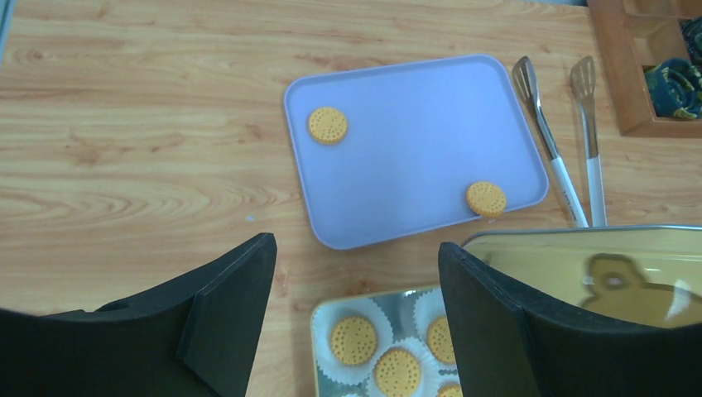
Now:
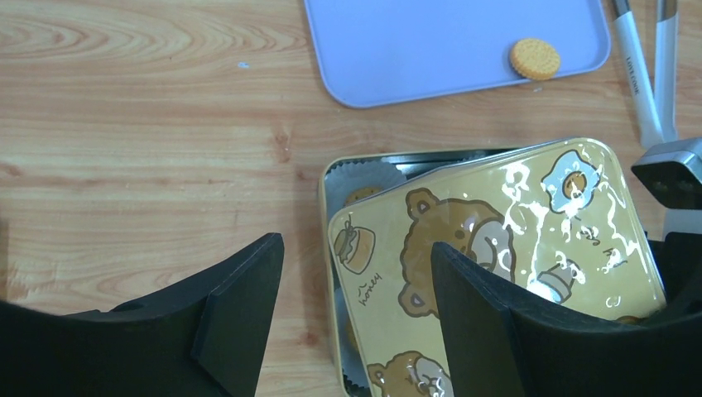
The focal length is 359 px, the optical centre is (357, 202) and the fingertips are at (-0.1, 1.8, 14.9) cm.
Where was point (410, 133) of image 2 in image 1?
[386, 266]
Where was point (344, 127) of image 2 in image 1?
[331, 264]
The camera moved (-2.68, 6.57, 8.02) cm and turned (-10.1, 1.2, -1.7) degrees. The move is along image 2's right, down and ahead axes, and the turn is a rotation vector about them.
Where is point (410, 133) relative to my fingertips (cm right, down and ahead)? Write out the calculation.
Same point in image 1: (386, 266)
Lens distortion: small
Without the rotation = (386, 266) rotated by (10.1, -1.2, 1.7) degrees = (377, 203)
Parallax in y = 203 - 133 = 70 px
Pixels from centre = 203 - 202 = 1 px
Depth = (focal length * move down - pixels from centre * move ahead) / parallax = (359 * 6.57 - 1 * 8.02) / 70 = (2358.63 - 8.02) / 70 = 2350.61 / 70 = 33.6 cm
Right of the camera = (x - centre x) * depth / focal length = (410 - 357) * 33.6 / 359 = 5.0 cm
Down from the camera = (y - centre y) * depth / focal length = (133 - 202) * 33.6 / 359 = -6.5 cm
From the fingertips = (right, down, depth) - fingertips = (5.0, -6.5, 33.6) - (-0.1, 1.8, 14.9) = (5.1, -8.3, 18.7) cm
Between the fingers? no
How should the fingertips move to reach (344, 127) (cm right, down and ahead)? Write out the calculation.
Same point in image 1: (331, 264)
Lens distortion: small
Without the rotation = (331, 264) rotated by (10.1, -1.2, 1.7) degrees = (323, 199)
Parallax in y = 199 - 127 = 72 px
Pixels from centre = 199 - 202 = -3 px
Depth = (focal length * move down - pixels from centre * move ahead) / parallax = (359 * 6.57 - (-3) * 8.02) / 72 = (2358.63 - (-24.06)) / 72 = 2382.69 / 72 = 33.1 cm
Right of the camera = (x - centre x) * depth / focal length = (344 - 357) * 33.1 / 359 = -1.2 cm
Down from the camera = (y - centre y) * depth / focal length = (127 - 202) * 33.1 / 359 = -6.9 cm
From the fingertips = (right, down, depth) - fingertips = (-1.2, -6.9, 33.1) - (-0.1, 1.8, 14.9) = (-1.1, -8.7, 18.2) cm
Between the fingers? no
